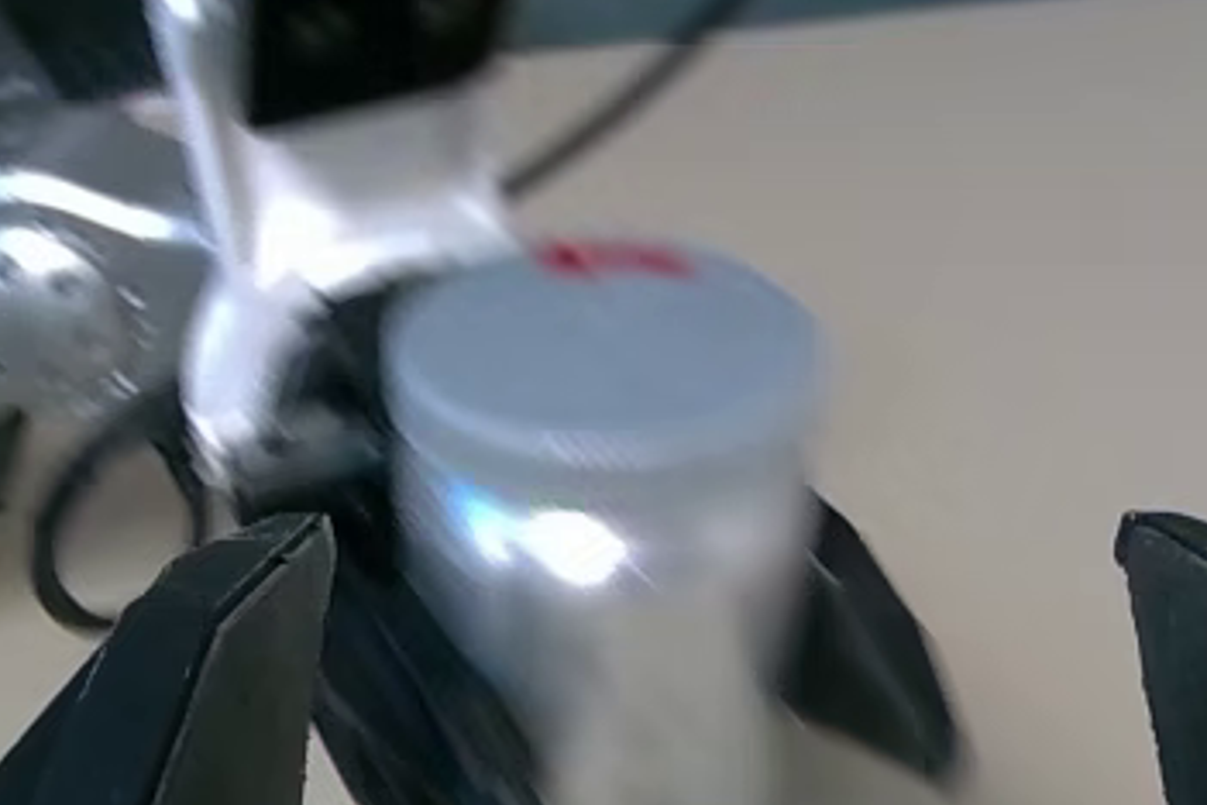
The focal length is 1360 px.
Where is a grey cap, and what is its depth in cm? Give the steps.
Location: (596, 362)
Edge pixels: (386, 382), (818, 343)
Span in the image = √((818 − 386)² + (382 − 343)²) = 434 px
True span ≈ 5.6 cm
Distance = focal length × true span ÷ span in the image = 1360 × 5.6 ÷ 434 = 17.5 cm
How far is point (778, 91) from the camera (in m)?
0.703
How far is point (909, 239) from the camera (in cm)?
55.7
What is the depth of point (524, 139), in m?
0.664
